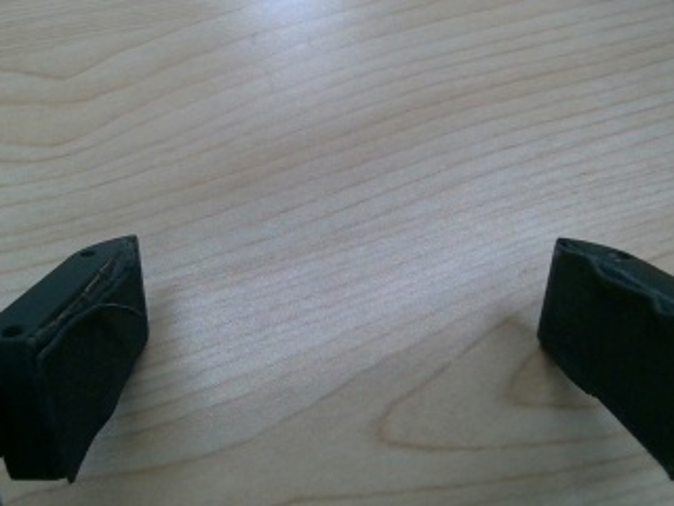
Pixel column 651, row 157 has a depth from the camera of 12.6 cm.
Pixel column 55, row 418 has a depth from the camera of 5.8 cm.
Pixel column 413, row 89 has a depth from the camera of 13.1 cm.
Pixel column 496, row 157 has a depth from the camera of 12.3 cm.
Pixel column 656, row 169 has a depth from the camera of 12.4 cm.
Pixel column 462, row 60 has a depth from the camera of 13.8 cm.
